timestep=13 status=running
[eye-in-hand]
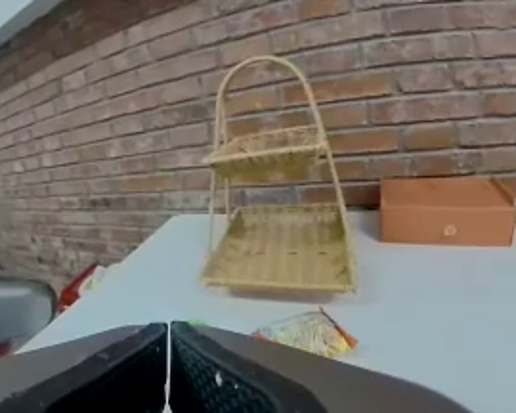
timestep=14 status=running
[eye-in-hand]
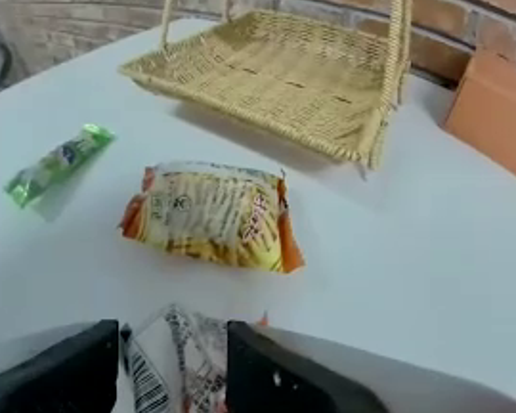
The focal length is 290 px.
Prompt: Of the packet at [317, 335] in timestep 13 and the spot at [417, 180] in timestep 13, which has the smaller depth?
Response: It looks like the packet at [317, 335] in timestep 13 is nearer.

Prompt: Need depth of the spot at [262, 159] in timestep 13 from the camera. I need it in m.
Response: 0.363 metres from the camera.

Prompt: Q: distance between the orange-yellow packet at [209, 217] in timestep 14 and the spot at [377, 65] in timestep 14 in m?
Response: ~0.301 metres

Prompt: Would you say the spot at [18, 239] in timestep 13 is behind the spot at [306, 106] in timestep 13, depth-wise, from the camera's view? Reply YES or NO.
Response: YES

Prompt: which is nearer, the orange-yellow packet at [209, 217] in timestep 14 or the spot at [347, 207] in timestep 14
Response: The orange-yellow packet at [209, 217] in timestep 14 is closer to the camera.

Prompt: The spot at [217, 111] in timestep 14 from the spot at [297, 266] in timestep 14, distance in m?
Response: approx 0.129 metres

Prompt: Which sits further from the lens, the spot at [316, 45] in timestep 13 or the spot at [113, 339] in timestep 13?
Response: I'd go with the spot at [316, 45] in timestep 13.

